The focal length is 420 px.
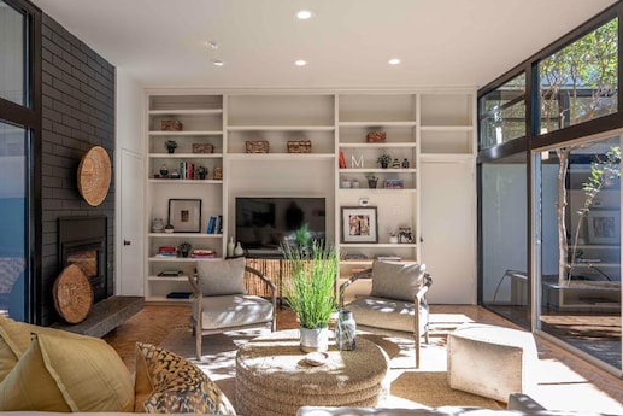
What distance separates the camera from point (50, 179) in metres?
3.58

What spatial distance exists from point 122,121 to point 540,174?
15.6 ft

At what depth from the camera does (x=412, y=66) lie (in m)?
4.96

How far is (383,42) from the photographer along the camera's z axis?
4.22 meters

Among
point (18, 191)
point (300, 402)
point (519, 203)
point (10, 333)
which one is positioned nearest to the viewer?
point (10, 333)

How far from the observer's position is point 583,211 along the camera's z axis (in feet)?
12.7

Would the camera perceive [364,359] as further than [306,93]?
No

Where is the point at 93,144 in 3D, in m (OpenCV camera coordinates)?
(-2.30, -0.67, 4.36)

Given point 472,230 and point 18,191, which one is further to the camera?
point 472,230

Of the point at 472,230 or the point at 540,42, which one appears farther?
the point at 472,230

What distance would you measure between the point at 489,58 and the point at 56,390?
194 inches

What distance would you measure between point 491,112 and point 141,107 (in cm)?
463

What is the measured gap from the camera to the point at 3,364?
1223 mm

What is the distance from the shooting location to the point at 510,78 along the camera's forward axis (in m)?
5.12

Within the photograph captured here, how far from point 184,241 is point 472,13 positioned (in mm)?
4424

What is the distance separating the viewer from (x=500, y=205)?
5.38 meters

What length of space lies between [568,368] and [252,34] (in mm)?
3991

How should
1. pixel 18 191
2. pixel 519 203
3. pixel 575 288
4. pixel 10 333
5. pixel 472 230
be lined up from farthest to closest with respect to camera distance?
pixel 472 230
pixel 519 203
pixel 575 288
pixel 18 191
pixel 10 333

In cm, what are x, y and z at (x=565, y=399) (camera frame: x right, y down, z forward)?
(171, 130, 294)

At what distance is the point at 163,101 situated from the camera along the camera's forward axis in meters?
5.97

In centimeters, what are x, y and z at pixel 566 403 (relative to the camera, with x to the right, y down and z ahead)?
(169, 129, 288)

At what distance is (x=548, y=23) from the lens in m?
3.83

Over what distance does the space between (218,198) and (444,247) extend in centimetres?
320
